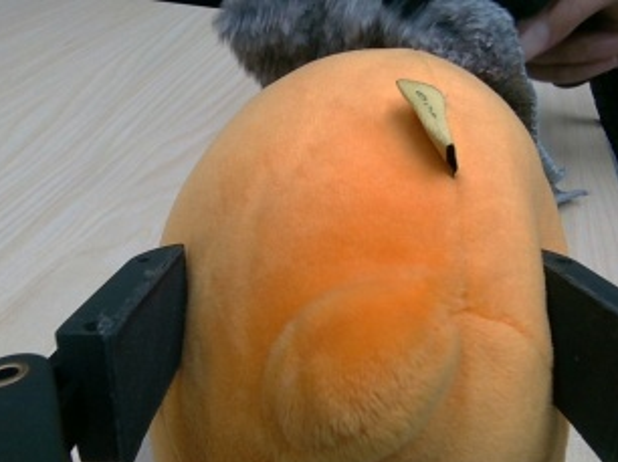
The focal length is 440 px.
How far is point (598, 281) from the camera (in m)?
0.076
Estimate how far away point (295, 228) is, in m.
0.077
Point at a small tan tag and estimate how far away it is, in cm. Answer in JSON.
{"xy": [425, 95], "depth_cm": 7.9}
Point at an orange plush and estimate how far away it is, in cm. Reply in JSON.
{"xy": [364, 374], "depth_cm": 6.4}
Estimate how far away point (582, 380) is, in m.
0.072
